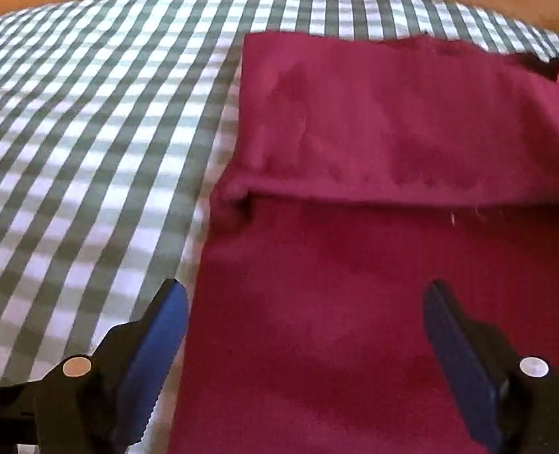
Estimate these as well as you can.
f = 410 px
Query: Quick one: depth of the spot at (x=152, y=36) in cm? Leave out the unit.
Result: 35.2
Query: Need to know if the spot at (x=285, y=71) is further from the camera than the spot at (x=385, y=343).
Result: Yes
Query: Find which of the spot at (x=257, y=12) and the spot at (x=406, y=389) lies farther from the camera.
Result: spot at (x=257, y=12)
Query: Which is the more distant of the spot at (x=25, y=277) and the spot at (x=443, y=337)?
Result: spot at (x=25, y=277)
